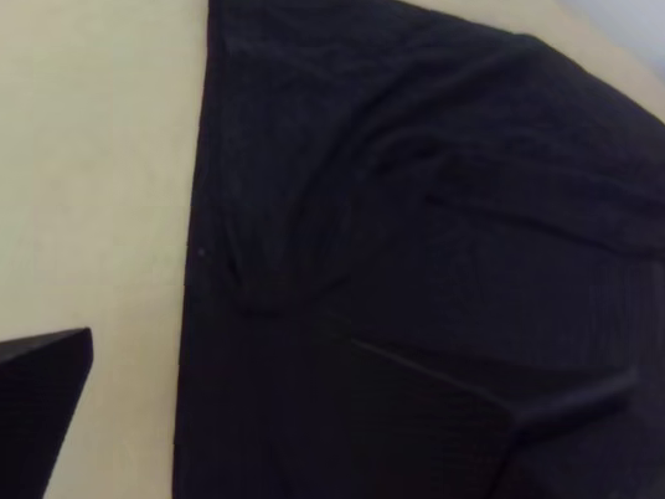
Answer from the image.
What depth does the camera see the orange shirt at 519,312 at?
I can't find the orange shirt in this picture.
